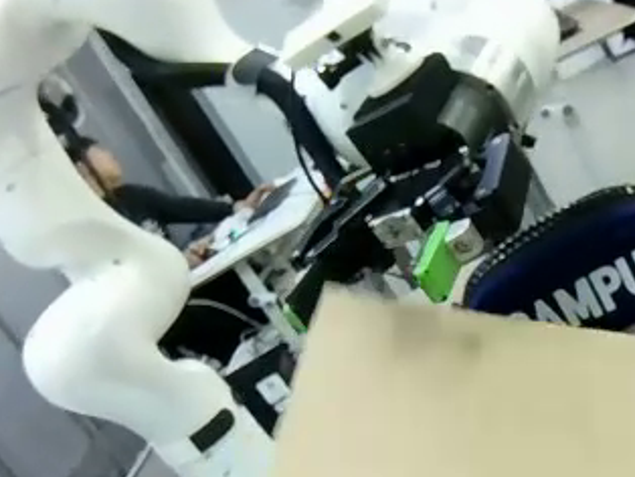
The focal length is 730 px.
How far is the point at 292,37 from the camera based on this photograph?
0.45 metres

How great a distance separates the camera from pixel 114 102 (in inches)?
202.65

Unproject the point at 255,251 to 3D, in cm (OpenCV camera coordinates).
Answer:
(-19.6, 3.9, 234.2)

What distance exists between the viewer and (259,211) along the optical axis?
8.794ft

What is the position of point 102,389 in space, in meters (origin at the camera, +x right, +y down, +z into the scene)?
(-0.219, 0.144, 0.711)

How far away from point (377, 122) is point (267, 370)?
5.612 ft

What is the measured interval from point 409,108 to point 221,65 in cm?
26.1

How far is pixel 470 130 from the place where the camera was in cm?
42.3

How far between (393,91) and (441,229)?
11.0 cm

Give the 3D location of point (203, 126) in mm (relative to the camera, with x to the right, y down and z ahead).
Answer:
(-953, -935, 6055)

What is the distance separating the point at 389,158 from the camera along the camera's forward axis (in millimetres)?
442

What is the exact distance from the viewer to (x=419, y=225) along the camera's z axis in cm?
40.5

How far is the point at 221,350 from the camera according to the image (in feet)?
8.17

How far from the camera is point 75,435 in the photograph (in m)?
3.90

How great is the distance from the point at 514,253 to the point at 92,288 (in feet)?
1.42

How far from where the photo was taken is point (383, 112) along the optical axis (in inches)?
16.76

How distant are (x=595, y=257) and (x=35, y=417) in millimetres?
3666

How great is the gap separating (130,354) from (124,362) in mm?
11
